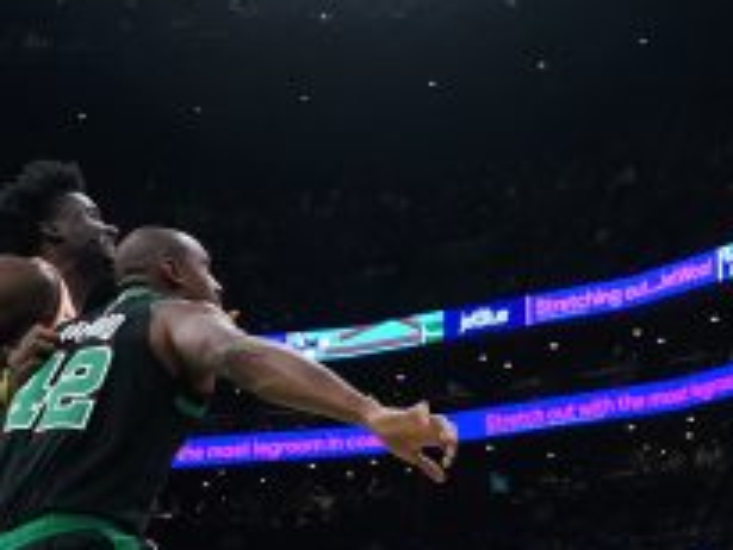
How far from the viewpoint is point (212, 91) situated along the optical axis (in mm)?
43642

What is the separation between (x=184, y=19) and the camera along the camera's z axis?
134 feet

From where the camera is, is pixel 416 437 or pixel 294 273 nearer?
pixel 416 437

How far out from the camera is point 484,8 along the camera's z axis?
129ft

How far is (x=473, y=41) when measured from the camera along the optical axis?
4064cm

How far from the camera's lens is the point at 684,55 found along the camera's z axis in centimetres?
4071

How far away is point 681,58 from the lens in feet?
134

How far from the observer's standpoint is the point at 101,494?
501 cm

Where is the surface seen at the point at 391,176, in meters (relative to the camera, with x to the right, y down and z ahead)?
(0.56, -2.13, 46.72)

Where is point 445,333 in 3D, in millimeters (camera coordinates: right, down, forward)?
(1511, 1131, 41120)

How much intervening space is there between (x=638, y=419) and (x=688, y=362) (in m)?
1.54

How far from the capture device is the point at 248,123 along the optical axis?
45.3 metres

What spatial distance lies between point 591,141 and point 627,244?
5.45 metres

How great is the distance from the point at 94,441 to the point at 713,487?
35771 mm

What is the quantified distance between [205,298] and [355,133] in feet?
133

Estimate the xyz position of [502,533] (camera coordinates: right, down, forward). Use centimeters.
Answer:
(274, 525, 4313)

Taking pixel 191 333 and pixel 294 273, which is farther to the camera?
pixel 294 273

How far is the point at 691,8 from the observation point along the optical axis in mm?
38645

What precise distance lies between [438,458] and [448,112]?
39.6 metres

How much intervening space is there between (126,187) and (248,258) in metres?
3.89
